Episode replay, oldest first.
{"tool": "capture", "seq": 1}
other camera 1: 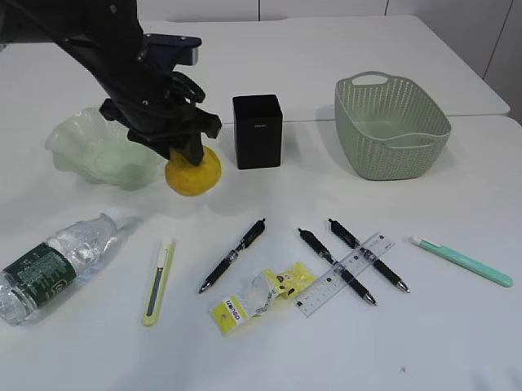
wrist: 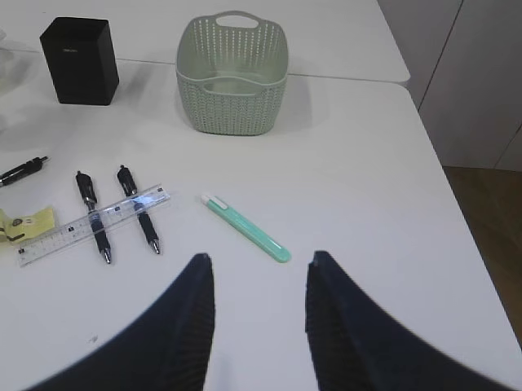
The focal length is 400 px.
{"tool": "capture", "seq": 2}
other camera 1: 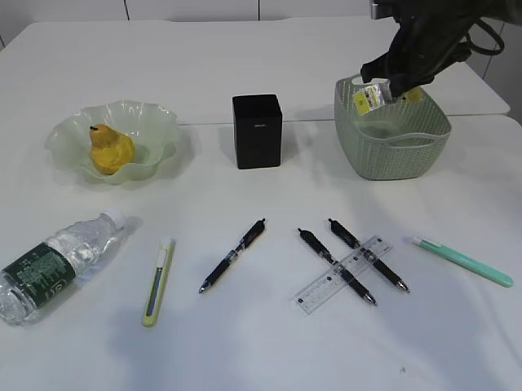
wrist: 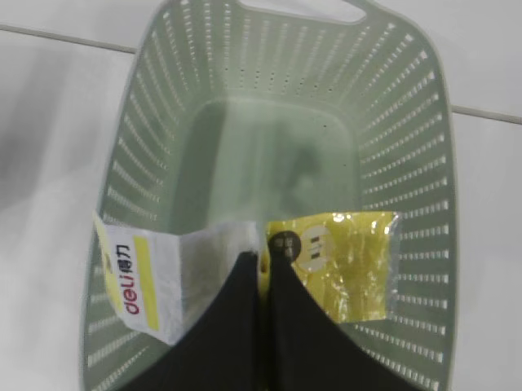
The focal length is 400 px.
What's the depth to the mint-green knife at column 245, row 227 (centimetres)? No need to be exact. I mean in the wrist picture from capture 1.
44cm
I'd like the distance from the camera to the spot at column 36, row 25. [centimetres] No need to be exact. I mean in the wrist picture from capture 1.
78cm
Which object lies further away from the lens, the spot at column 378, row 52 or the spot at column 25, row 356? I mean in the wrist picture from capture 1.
the spot at column 378, row 52
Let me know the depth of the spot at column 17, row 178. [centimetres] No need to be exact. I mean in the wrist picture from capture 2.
25cm
